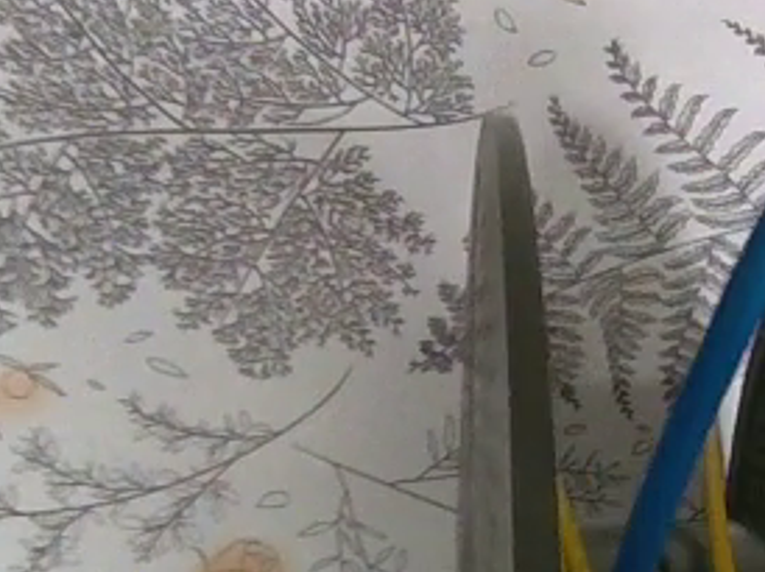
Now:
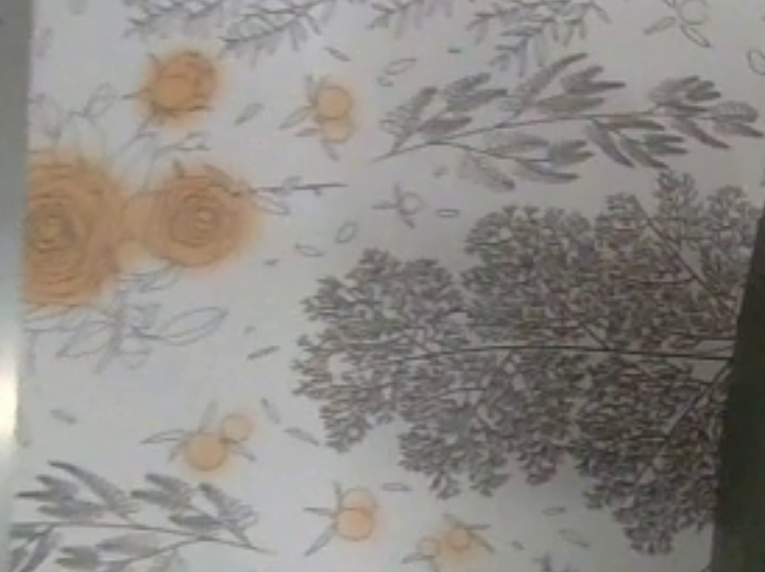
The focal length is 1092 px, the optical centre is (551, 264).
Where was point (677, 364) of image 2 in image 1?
[275, 141]
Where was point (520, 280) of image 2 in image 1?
[69, 52]
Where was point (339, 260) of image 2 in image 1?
out of view
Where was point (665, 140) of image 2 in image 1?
out of view
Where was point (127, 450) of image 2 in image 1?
out of view
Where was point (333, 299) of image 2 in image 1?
out of view
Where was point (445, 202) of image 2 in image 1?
out of view
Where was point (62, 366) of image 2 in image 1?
out of view
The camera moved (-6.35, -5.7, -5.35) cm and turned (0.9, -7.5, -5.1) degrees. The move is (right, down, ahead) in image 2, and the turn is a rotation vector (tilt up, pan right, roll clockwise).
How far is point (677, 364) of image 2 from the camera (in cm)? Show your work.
Match in image 1: (275, 141)
Lens distortion: small
Corrected for the turn = (275, 141) rotated by (-0.9, 7.5, 5.1) degrees = (434, 144)
Disparity in x = 434 − 677 = -243 px
Pixels from centre = 434 − 551 = -117 px
Depth = (focal length × move right − pixels from centre × move ahead) / disparity = (1092 × (-6.35) − (-117) × (-5.35)) / (-243) = (-6934.2 − 625.95) / (-243) = -7560.15 / (-243) = 31.1 cm
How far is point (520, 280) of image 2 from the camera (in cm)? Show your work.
Match in image 1: (69, 52)
Lens distortion: small
Corrected for the turn = (69, 52) rotated by (-0.9, 7.5, 5.1) degrees = (251, 45)
Disparity in x = 251 − 520 = -269 px
Pixels from centre = 251 − 551 = -300 px
Depth = (focal length × move right − pixels from centre × move ahead) / disparity = (1092 × (-6.35) − (-300) × (-5.35)) / (-269) = (-6934.2 − 1605) / (-269) = -8539.2 / (-269) = 31.7 cm
